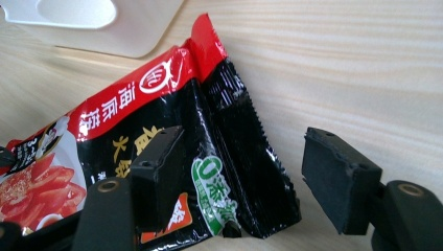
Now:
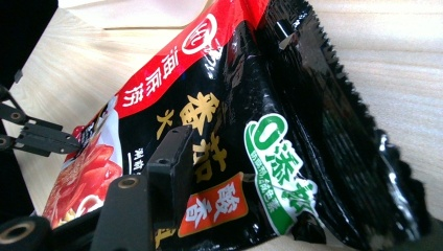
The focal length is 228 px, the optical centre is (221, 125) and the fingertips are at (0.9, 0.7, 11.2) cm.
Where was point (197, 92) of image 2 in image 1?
[152, 125]
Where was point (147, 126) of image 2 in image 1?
[104, 149]
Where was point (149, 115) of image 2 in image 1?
[106, 139]
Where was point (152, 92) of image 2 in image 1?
[108, 119]
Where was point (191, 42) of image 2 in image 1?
[148, 82]
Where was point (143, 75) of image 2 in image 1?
[99, 101]
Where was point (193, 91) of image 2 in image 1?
[148, 124]
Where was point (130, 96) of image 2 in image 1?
[86, 120]
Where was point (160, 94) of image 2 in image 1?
[116, 122]
